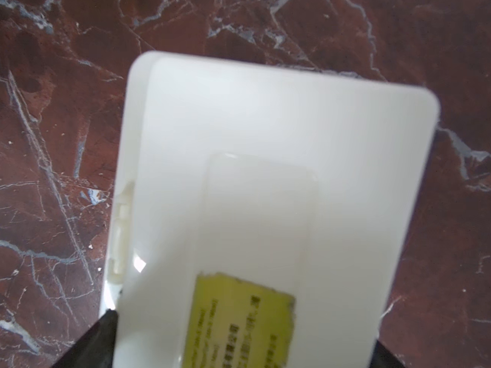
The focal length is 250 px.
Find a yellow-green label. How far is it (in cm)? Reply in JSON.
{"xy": [242, 314], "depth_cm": 7.0}
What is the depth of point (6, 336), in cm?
18.3
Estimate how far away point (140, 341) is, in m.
0.077
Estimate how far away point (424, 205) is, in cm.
15.6
